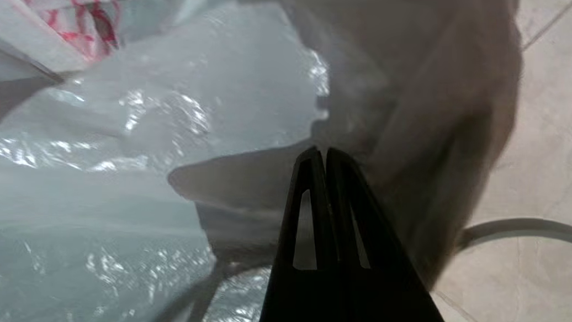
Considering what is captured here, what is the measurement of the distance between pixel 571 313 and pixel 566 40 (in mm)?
299

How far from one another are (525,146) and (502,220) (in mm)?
81

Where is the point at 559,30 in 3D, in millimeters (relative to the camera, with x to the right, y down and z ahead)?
(232, -111, 295)

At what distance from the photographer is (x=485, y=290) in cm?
39.4

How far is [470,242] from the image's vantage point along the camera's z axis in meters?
0.38

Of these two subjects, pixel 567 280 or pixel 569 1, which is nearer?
pixel 569 1

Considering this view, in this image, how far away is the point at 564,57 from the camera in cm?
30.1

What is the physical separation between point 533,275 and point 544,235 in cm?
5.3

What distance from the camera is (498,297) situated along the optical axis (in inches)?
15.52

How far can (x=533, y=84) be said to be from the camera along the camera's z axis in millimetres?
313

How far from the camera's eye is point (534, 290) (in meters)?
0.38

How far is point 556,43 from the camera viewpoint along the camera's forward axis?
0.30 meters

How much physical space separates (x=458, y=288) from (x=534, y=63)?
9.97 inches

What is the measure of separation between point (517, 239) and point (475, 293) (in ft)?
0.27

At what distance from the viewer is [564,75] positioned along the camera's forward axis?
0.30 m

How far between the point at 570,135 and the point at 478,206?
4.12 inches

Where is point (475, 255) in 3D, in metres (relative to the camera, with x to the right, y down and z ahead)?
(0.209, 0.105, 0.381)

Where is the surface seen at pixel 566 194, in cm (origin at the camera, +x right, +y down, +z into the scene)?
(27.7, 3.3, 33.8)

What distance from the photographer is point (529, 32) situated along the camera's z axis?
0.30 m
